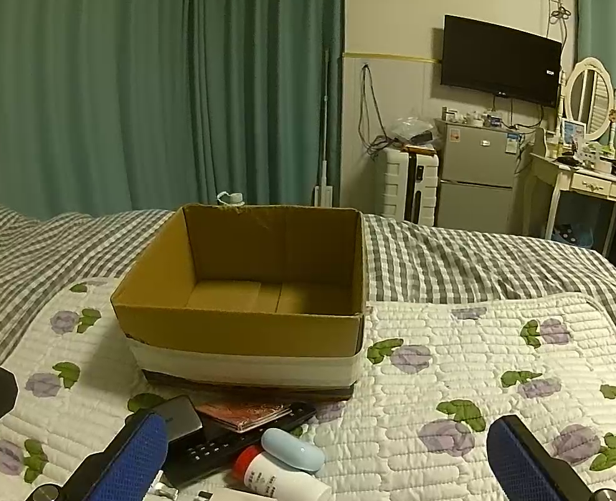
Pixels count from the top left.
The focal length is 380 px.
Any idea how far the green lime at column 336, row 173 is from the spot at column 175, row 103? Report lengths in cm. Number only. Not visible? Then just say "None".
None
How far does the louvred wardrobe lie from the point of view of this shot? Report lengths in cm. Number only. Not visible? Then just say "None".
None
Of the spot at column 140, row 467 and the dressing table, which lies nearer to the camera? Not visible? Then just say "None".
spot at column 140, row 467
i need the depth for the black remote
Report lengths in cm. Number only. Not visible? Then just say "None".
28.3
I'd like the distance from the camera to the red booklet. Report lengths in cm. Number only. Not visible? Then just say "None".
30.3
